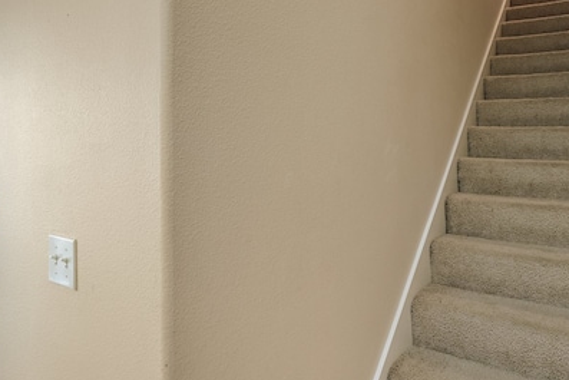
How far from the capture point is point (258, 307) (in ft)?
3.29

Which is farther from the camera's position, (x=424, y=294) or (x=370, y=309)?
(x=424, y=294)

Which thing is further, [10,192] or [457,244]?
[457,244]

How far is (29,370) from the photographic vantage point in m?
1.11

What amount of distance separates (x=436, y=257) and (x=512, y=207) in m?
0.41

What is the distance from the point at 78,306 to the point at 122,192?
0.94 feet

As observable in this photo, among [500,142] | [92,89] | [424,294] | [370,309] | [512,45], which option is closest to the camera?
[92,89]

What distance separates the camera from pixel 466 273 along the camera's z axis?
182 cm

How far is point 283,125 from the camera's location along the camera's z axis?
102 centimetres

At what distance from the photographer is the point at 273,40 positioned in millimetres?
976

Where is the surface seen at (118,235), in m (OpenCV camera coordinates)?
(-0.31, 0.08, 0.86)

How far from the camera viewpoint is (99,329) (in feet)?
3.01

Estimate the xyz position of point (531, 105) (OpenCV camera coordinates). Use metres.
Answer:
(1.39, -0.48, 2.43)

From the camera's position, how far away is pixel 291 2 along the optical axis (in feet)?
3.37

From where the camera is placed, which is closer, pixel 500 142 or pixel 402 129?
pixel 402 129

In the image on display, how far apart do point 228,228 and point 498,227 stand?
147 centimetres

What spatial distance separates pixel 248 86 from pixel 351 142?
18.4 inches

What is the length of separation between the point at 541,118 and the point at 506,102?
0.66 ft

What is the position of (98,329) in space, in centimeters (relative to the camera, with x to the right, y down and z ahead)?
(-36, 27, 92)

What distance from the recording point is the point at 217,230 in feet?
2.89

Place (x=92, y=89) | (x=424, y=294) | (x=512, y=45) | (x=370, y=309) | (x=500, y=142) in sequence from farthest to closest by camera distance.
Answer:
(x=512, y=45) → (x=500, y=142) → (x=424, y=294) → (x=370, y=309) → (x=92, y=89)

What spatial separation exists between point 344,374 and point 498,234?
3.36 feet

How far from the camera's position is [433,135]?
1.93 metres
